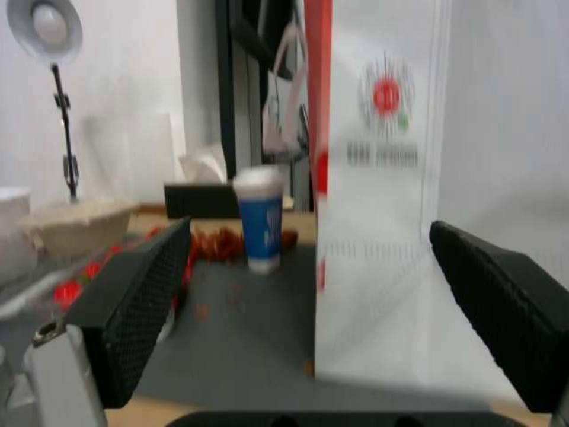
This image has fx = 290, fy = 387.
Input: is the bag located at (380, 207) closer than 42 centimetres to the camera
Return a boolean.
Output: true
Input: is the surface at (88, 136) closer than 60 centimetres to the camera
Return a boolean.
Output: false
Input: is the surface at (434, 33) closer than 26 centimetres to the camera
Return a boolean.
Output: true
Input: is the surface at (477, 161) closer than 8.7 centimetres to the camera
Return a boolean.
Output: false
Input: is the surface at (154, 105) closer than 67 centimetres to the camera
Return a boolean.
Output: false
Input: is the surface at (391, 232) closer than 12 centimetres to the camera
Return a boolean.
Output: false
